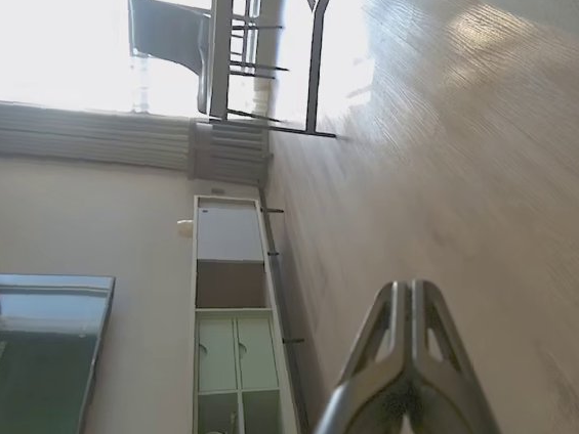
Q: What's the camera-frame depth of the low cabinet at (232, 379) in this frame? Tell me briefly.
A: It's 204 centimeters away.
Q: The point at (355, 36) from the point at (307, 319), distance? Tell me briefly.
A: The distance is about 130 centimeters.
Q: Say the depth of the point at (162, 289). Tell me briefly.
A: About 317 centimeters.
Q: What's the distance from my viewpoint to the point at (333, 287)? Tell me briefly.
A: The point at (333, 287) sits about 202 centimeters away.
